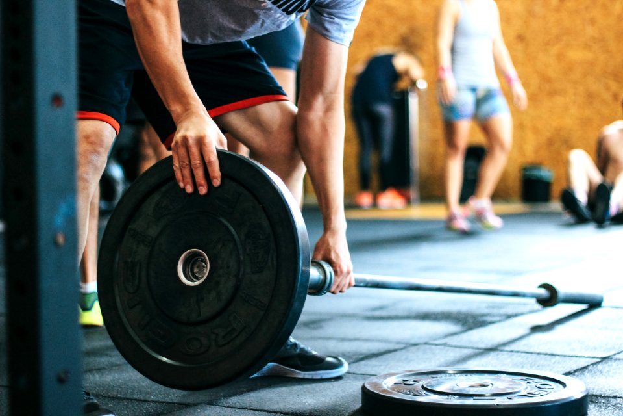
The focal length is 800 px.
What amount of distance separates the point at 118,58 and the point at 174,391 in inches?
26.2

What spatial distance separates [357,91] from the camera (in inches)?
290

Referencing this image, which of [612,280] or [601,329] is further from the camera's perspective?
[612,280]

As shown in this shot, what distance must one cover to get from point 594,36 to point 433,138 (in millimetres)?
1894

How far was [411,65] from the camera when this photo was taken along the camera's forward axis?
765 centimetres

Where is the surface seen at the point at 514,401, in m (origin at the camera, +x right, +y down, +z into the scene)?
(0.32, 0.30, 1.25)

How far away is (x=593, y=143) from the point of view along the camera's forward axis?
7652mm

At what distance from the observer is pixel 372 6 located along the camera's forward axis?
879 cm

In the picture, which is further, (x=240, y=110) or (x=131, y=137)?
(x=131, y=137)

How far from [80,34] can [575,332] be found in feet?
4.55

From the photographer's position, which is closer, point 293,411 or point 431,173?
point 293,411

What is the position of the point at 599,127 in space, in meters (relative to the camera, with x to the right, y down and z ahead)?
(2.74, -0.77, 7.64)

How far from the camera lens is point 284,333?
120 centimetres

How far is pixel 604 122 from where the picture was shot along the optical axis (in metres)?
7.61

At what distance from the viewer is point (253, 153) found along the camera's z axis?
5.80ft

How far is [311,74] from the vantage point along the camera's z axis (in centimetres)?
175

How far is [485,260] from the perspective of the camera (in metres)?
3.52

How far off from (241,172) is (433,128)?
7473 millimetres

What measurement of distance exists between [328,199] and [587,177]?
411 centimetres

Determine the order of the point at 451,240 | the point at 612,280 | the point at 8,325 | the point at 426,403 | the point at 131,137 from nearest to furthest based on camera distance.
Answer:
the point at 8,325, the point at 426,403, the point at 612,280, the point at 451,240, the point at 131,137

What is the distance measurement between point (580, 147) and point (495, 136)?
3.28 m

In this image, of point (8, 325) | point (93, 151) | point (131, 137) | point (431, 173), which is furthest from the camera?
point (431, 173)

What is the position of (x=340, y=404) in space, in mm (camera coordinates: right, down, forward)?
(53, 357, 1463)
